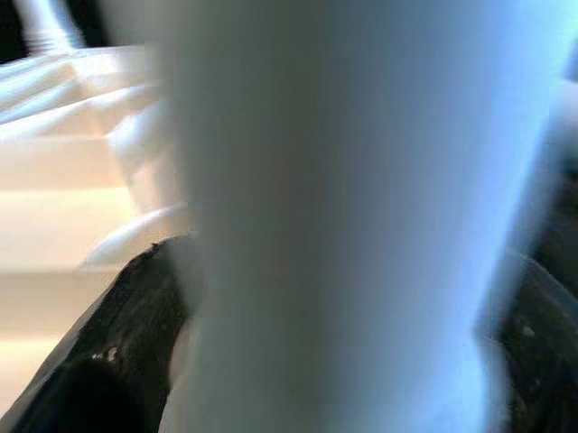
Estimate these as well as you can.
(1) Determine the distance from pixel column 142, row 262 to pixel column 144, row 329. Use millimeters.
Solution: About 13 mm, straight-line.
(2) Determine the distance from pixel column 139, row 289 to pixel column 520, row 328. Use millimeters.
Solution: About 65 mm, straight-line.
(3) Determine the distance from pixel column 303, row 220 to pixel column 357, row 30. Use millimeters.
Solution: About 26 mm, straight-line.
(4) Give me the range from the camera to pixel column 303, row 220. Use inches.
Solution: 2.1 in.
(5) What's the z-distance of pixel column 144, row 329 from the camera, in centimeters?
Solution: Depth: 6.0 cm.
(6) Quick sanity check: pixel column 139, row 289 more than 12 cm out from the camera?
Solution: No
